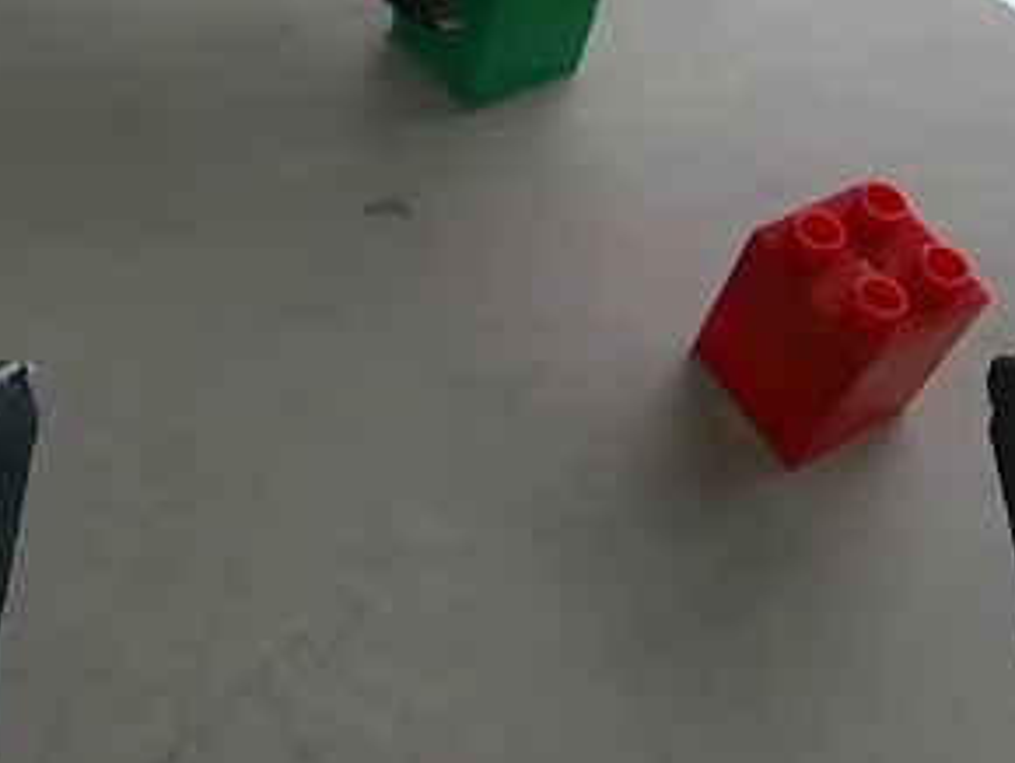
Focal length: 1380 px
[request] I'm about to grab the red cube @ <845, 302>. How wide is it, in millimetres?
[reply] About 45 millimetres, judging by the image.
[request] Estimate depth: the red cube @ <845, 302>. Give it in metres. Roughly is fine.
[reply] Maybe 0.23 metres.
